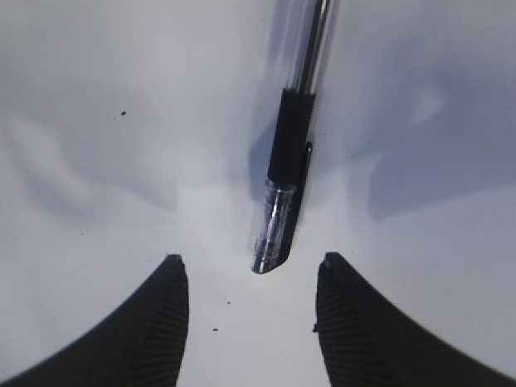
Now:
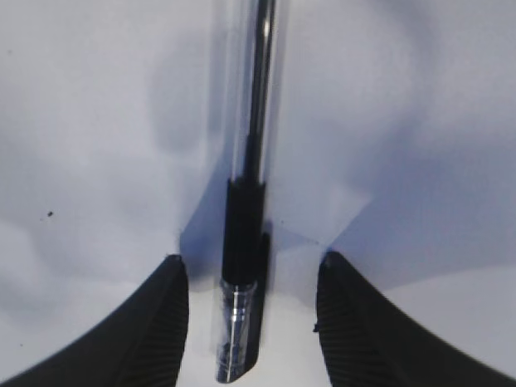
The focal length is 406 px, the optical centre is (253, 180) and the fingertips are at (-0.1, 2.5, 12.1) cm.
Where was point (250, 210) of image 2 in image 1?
[300, 117]
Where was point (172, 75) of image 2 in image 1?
out of view
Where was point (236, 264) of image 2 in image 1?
[281, 165]
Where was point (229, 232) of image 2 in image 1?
[279, 135]
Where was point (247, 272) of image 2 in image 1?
[289, 173]
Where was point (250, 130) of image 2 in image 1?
[308, 50]
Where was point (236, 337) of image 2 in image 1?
[272, 234]
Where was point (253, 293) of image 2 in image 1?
[292, 194]
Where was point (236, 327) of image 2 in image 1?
[274, 224]
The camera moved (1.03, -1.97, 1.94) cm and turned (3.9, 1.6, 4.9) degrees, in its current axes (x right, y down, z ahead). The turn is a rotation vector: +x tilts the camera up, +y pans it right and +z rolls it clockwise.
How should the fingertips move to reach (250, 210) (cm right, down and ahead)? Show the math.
Match in image 1: (300, 117)
Lens distortion: small
With the camera's turn undone = (300, 117) rotated by (-3.9, -1.6, -4.9) degrees = (284, 142)
Parallax in y = 142 - 210 = -68 px
Pixels from centre = 142 - 180 = -38 px
Depth = (focal length · move down - pixels from centre · move ahead) / parallax = (406 · (-1.97) - (-38) · 1.94) / (-68) = (-799.82 - (-73.72)) / (-68) = -726.1 / (-68) = 10.7 cm
Right of the camera = (x - centre x) · depth / focal length = (250 - 253) · 10.7 / 406 = -0.1 cm
Down from the camera = (y - centre y) · depth / focal length = (210 - 180) · 10.7 / 406 = 0.8 cm
From the fingertips = (right, down, depth) - fingertips = (-0.1, 0.8, 10.7) - (-0.1, 2.5, 12.1) = (0.0, -1.7, -1.4) cm
Would the fingertips close on that exact spot? no
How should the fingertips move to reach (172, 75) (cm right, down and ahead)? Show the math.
Match in image 1: out of view, so can't triangulate
Estimated depth ≈ 10.2 cm
Right of the camera = (x - centre x) · depth / focal length = (172 - 253) · 10.2 / 406 = -2.0 cm
Down from the camera = (y - centre y) · depth / focal length = (75 - 180) · 10.2 / 406 = -2.6 cm
From the fingertips = (right, down, depth) - fingertips = (-2.0, -2.6, 10.2) - (-0.1, 2.5, 12.1) = (-1.9, -5.1, -1.9) cm
Would the fingertips close on that exact spot? no
